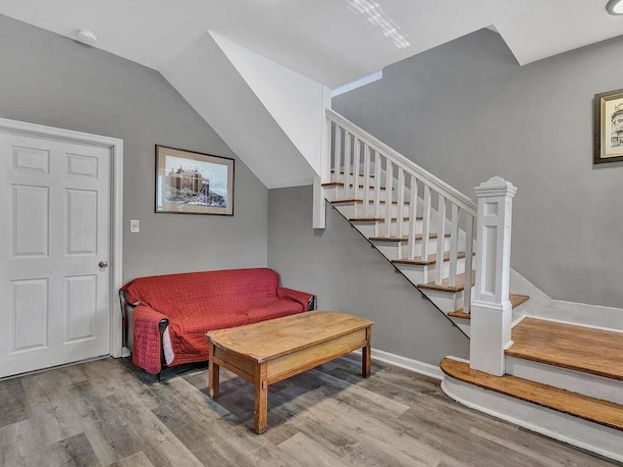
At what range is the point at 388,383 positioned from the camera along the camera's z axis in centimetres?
252

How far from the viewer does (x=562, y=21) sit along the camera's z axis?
2.38m

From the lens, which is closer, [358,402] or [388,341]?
[358,402]

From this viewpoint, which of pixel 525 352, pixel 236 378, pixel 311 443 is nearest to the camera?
pixel 311 443

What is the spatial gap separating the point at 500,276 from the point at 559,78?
6.44 feet

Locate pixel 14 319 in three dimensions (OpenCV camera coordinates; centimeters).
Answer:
(-232, 67, 250)

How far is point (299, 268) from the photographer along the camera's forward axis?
3774mm

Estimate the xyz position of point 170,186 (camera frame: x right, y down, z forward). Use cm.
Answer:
(-143, -48, 327)

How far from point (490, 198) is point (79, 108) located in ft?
10.9

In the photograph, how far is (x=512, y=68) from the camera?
3.06m

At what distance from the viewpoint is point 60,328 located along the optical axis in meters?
2.70

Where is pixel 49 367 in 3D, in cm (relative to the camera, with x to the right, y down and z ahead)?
(-217, 111, 266)

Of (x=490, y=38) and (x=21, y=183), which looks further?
(x=490, y=38)

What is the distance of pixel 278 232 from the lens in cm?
404

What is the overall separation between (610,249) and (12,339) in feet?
15.5

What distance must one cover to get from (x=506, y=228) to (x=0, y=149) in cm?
368

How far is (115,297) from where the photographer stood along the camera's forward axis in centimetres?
295

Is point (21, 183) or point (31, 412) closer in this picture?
point (31, 412)

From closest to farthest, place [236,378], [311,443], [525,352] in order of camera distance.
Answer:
1. [311,443]
2. [525,352]
3. [236,378]

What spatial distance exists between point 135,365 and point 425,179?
9.58 feet

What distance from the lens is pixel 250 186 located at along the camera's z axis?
400cm

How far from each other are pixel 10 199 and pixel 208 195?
5.34ft

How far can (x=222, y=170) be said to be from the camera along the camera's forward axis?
3.71 metres
